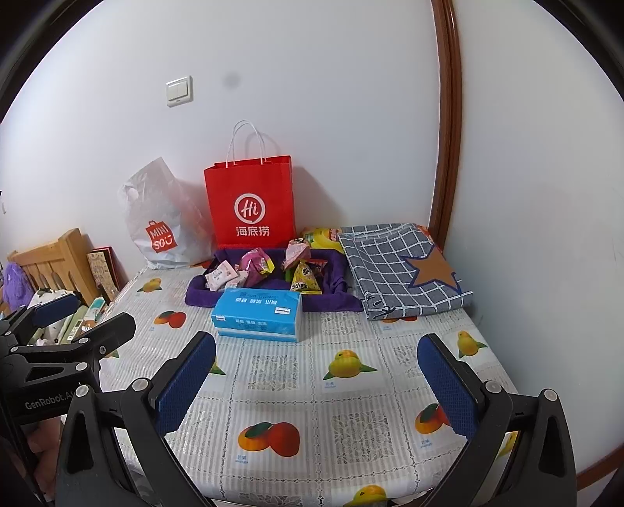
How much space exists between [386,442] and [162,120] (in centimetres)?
92.7

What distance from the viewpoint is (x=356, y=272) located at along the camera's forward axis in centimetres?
51.8

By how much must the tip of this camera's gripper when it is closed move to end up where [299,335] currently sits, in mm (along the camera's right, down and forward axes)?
(-33, 94, 297)

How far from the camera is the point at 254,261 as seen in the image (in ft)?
1.771

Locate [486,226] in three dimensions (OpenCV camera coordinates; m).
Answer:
(0.438, -0.098, 0.504)

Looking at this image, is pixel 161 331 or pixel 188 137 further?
pixel 188 137

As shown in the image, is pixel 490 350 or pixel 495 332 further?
pixel 495 332

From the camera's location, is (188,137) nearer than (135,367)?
No

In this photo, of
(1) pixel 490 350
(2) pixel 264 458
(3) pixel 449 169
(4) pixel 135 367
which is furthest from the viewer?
(3) pixel 449 169

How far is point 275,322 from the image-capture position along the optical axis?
38.2cm

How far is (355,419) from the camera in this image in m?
0.279

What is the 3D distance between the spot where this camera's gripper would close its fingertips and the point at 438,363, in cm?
6.6

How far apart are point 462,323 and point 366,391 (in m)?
0.269

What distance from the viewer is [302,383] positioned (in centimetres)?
33.3

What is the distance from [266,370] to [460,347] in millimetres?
346

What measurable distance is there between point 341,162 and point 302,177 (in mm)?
119

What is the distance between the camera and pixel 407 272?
1.847 feet

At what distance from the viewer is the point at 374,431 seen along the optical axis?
0.260m

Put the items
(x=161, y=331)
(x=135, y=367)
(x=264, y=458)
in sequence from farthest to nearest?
(x=161, y=331), (x=135, y=367), (x=264, y=458)

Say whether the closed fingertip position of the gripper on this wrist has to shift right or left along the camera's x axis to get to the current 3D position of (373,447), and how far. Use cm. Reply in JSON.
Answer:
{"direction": "right", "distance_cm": 7.3}

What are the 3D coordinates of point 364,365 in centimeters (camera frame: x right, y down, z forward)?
(7.7, 16.5, 36.3)

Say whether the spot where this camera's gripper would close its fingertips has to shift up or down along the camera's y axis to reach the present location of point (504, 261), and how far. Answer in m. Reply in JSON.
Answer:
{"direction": "up", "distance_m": 0.042}

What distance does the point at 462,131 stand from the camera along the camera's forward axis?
0.530 metres

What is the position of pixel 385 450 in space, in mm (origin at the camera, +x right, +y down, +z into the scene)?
(90, 242, 233)

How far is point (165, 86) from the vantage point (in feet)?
1.530

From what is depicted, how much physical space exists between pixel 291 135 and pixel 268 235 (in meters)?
0.291

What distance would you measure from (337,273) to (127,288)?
59.5 centimetres
